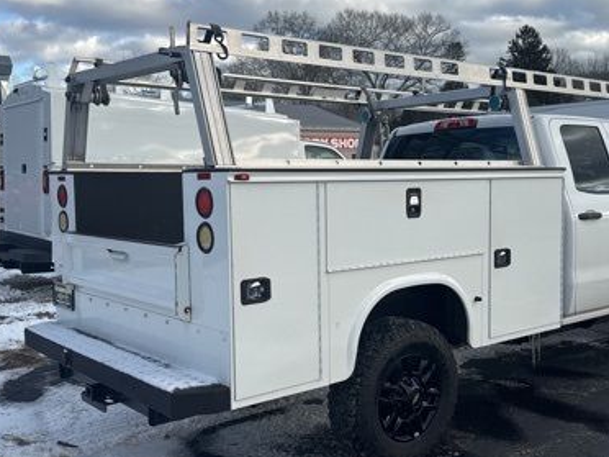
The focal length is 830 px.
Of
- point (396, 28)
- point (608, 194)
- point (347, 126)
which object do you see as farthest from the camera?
point (396, 28)

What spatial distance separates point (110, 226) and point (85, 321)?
0.69m

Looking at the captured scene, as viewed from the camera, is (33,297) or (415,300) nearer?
(415,300)

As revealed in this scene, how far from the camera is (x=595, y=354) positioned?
24.1 feet

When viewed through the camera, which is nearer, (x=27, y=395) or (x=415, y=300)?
(x=415, y=300)

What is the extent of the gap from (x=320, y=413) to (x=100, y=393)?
1.67 meters

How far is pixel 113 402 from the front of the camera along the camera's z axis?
4645 mm

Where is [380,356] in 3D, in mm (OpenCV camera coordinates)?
(410, 686, 4460)

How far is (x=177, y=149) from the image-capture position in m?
10.5

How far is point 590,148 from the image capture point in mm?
6070

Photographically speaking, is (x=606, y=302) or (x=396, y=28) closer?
(x=606, y=302)

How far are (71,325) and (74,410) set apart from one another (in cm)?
86

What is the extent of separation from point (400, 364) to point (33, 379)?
3.42 meters

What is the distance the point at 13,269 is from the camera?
11.7m

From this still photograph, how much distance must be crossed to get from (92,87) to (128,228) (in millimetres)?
1143

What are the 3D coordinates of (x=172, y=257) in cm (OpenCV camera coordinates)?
(-66, 15, 422)

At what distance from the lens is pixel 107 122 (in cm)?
983

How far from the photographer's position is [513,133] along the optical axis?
5847 mm

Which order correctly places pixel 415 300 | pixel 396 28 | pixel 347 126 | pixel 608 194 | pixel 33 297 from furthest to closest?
pixel 396 28
pixel 347 126
pixel 33 297
pixel 608 194
pixel 415 300

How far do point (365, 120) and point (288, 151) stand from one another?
13.0ft

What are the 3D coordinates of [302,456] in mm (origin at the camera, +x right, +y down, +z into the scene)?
(-14, 1364, 4985)

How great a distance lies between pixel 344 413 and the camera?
14.6 feet

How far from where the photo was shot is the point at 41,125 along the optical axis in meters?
10.9
